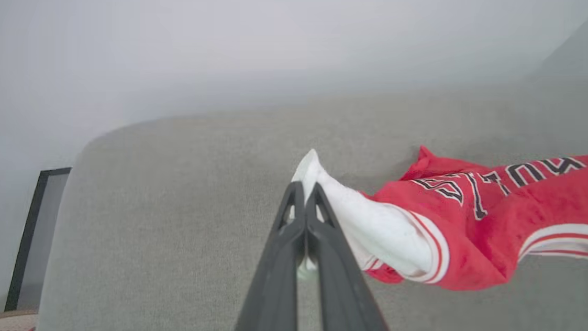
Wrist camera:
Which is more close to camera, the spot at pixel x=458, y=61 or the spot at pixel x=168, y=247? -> the spot at pixel x=168, y=247
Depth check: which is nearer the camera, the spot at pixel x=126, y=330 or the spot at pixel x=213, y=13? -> the spot at pixel x=126, y=330
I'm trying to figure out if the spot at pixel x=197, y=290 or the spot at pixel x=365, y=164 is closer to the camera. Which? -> the spot at pixel x=197, y=290
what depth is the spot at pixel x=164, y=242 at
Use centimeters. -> 29.9cm
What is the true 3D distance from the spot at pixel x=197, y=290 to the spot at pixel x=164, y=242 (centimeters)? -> 6.6cm
